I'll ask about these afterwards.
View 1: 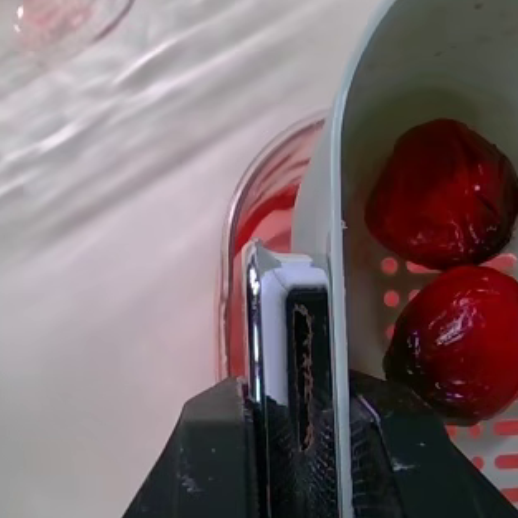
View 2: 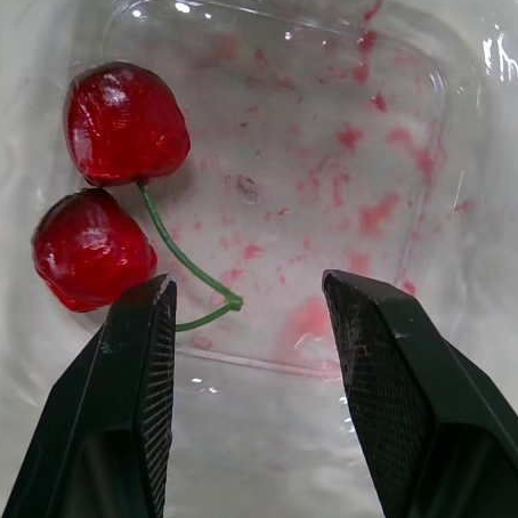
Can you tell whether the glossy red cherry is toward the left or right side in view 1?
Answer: right
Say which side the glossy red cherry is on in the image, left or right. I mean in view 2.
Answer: left
